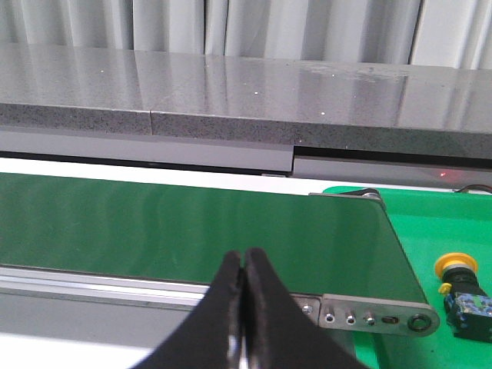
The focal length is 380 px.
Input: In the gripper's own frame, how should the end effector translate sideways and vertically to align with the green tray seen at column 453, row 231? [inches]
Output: 9 in to the right, then 6 in down
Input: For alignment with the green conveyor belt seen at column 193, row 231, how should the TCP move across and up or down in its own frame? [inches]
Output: 2 in to the left, then 3 in down
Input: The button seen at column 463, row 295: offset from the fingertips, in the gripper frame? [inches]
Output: 7 in to the right, then 5 in down, then 6 in forward
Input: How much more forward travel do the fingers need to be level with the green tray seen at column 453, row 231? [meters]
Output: 0.28 m
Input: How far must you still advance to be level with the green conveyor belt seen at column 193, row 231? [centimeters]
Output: 18 cm
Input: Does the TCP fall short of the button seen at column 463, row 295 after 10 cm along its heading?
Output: yes
